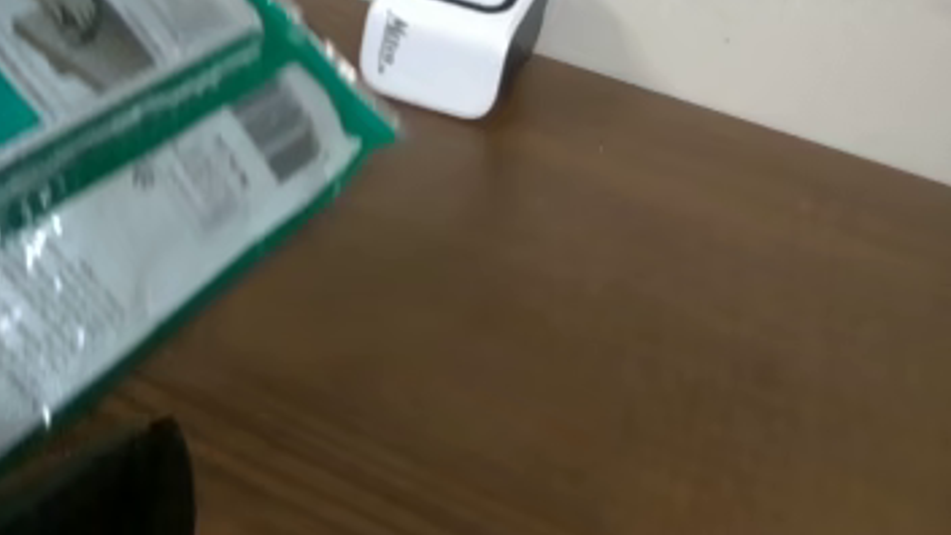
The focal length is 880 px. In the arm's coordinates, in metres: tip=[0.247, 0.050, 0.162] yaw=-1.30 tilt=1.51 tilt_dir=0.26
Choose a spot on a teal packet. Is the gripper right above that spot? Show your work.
Teal packet: at (120, 122)
Going straight down, the gripper lands: below the picture
Error right in the picture ~ -0.159 m
Error up in the picture ~ 0.209 m
Picture right, in the arm's axes = (cos(yaw), sin(yaw)) = (cos(-1.30), sin(-1.30)) = (0.267, -0.964)
Picture up, in the arm's axes = (-sin(yaw), cos(yaw)) = (0.964, 0.267)
Move = error right * picture right + error up * picture up = -0.159 * (0.267, -0.964) + 0.209 * (0.964, 0.267) = (0.159, 0.209) m
Goal = tip + move = (0.247, 0.050) + (0.159, 0.209) = (0.406, 0.259) m
Distance to move = sqrt(0.159**2 + 0.209**2) = 0.263 m
Lined up (within 0.02 m)? 0.263 >= 0.02, so no
